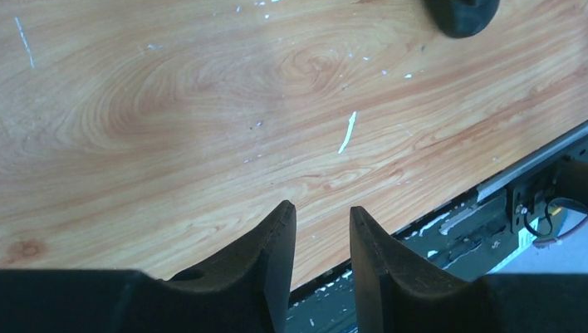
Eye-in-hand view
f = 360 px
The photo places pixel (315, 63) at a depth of 246 millimetres.
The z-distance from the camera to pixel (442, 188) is 345 millimetres.
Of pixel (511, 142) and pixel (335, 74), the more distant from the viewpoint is pixel (511, 142).
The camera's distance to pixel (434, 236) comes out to 359 millimetres.
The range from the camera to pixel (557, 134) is 424 millimetres.
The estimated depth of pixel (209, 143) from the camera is 228 millimetres.
